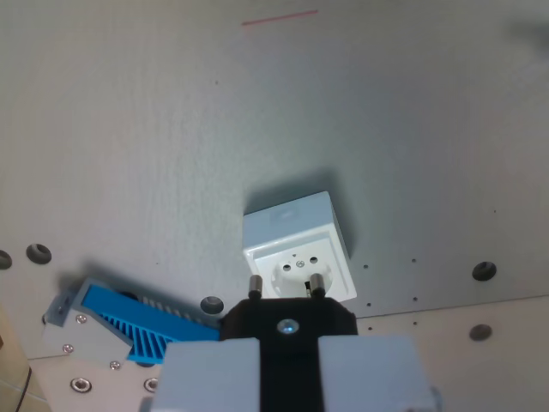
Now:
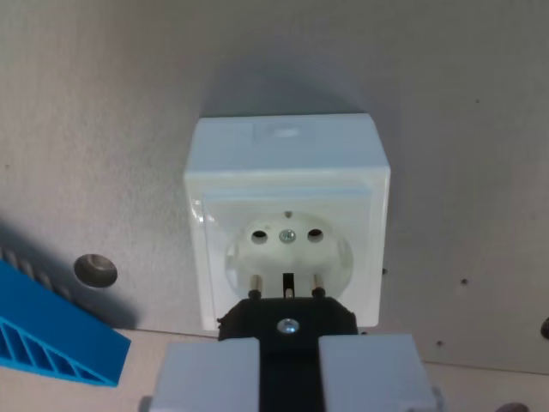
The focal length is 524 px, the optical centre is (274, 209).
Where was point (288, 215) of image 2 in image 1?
[294, 255]
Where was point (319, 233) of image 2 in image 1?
[315, 258]
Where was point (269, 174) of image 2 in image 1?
[279, 240]
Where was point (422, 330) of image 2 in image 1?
[401, 294]
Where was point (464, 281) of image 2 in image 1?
[413, 260]
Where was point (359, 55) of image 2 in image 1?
[310, 167]
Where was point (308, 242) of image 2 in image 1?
[311, 264]
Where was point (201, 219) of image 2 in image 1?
[255, 267]
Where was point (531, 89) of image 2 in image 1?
[403, 158]
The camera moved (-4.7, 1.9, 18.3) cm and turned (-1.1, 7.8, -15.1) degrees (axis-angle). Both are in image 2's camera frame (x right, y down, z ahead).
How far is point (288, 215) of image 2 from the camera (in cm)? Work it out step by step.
Same point in image 1: (294, 255)
Lens distortion: small
Corrected for the turn = (294, 255) rotated by (1.1, -7.8, 15.1) degrees = (212, 239)
Shift in x = 212 - 288 = -76 px
Pixels from centre = 212 - 274 = -62 px
Depth = (focal length · move right - pixels from centre · move ahead) / shift = (524 · (-4.7) - (-62) · 18.3) / (-76) = (-2462.8 - (-1134.6)) / (-76) = -1328.2 / (-76) = 17.5 cm
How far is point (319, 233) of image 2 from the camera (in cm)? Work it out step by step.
Same point in image 1: (315, 258)
Lens distortion: small
Corrected for the turn = (315, 258) rotated by (1.1, -7.8, 15.1) degrees = (232, 248)
Shift in x = 232 - 319 = -87 px
Pixels from centre = 232 - 274 = -42 px
Depth = (focal length · move right - pixels from centre · move ahead) / shift = (524 · (-4.7) - (-42) · 18.3) / (-87) = (-2462.8 - (-768.6)) / (-87) = -1694.2 / (-87) = 19.5 cm
